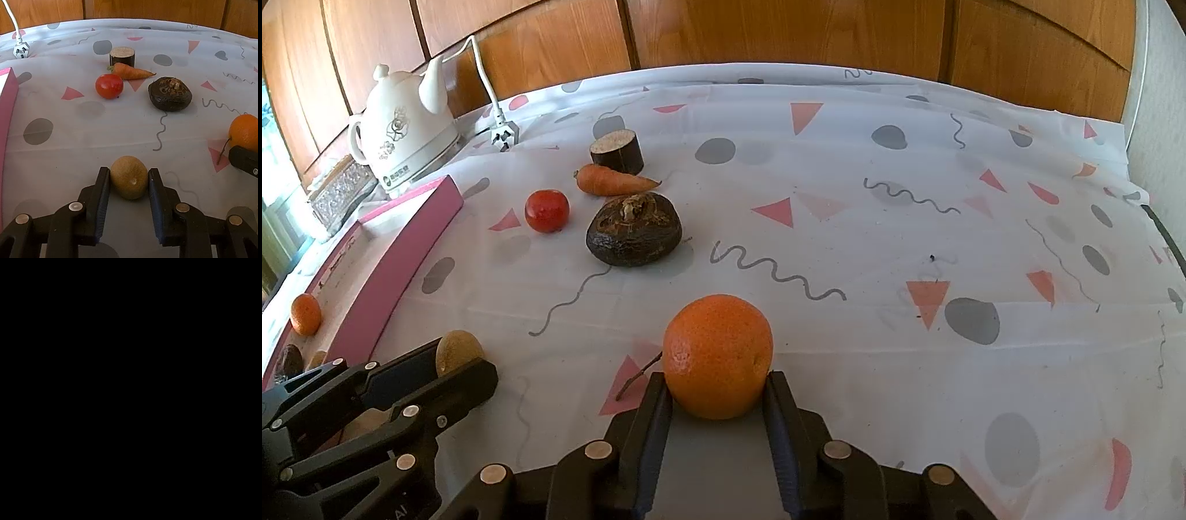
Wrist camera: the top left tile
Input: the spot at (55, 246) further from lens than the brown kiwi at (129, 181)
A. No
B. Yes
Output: A
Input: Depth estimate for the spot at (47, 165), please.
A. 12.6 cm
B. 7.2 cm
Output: A
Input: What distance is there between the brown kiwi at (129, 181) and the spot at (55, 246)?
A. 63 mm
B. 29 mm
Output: A
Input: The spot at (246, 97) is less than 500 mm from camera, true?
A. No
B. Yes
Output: B
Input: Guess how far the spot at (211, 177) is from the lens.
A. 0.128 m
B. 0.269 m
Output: A
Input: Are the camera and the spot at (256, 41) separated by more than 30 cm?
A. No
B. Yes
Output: B
